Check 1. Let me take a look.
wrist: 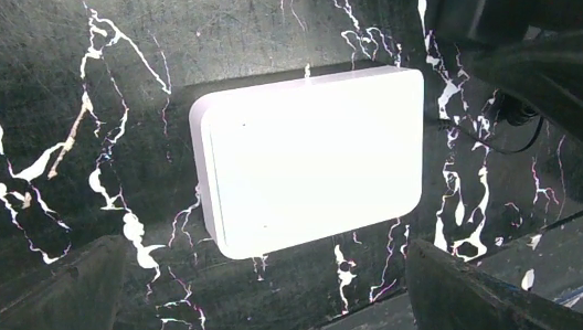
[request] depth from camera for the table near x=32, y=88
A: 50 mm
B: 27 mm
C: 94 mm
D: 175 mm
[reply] D
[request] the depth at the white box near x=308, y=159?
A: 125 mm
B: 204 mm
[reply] B
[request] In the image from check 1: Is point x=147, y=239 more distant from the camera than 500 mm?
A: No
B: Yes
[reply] A
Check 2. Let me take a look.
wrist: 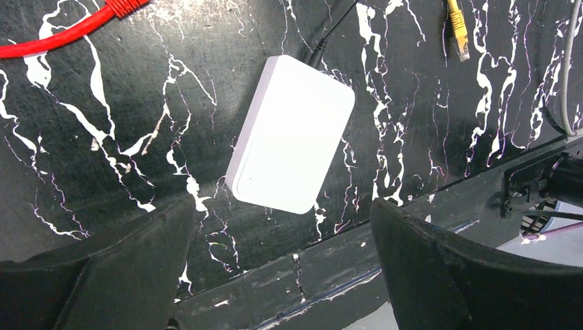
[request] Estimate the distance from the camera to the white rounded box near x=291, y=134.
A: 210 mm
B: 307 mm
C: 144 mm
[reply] A
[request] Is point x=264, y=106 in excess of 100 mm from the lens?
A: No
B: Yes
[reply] B
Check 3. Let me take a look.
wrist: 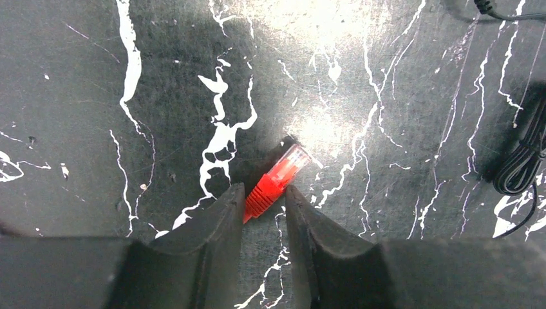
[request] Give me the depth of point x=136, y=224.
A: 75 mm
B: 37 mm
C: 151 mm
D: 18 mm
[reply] C
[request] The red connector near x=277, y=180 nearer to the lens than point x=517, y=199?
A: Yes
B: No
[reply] A
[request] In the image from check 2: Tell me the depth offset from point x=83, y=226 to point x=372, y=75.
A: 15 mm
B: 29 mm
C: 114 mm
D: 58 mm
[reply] D
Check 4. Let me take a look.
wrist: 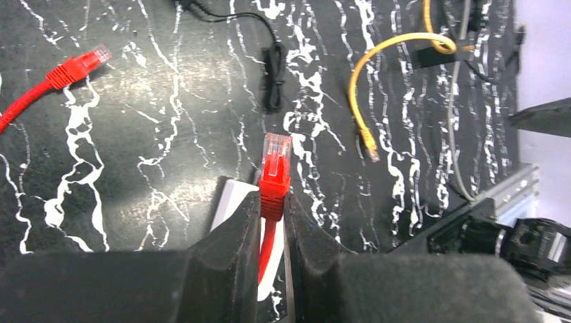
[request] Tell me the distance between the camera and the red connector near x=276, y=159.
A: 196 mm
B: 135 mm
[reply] B
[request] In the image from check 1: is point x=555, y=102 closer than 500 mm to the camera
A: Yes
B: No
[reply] A
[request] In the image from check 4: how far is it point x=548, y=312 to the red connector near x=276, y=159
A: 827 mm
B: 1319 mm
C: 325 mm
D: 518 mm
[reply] A
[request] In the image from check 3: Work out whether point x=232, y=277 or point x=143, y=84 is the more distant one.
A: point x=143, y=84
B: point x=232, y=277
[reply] A
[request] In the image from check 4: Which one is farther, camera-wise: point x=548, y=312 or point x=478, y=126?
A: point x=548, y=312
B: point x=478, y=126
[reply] A
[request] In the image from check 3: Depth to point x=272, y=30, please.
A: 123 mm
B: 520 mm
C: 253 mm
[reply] A
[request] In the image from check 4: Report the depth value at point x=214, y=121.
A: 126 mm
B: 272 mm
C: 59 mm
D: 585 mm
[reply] B
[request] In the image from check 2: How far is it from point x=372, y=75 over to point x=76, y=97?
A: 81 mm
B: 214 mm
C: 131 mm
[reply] B
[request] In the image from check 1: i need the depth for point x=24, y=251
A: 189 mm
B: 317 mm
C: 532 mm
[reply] A
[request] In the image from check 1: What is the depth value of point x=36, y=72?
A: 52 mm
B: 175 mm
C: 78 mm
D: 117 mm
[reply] B
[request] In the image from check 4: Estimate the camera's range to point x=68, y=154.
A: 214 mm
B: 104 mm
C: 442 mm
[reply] A
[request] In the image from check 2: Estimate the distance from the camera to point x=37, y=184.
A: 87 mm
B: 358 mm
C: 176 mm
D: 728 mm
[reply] C
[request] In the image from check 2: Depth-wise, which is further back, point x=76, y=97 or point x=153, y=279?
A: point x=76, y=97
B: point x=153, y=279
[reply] A
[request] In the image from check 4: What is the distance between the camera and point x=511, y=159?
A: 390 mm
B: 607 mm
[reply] B
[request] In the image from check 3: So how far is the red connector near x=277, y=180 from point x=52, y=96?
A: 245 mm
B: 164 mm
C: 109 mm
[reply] C
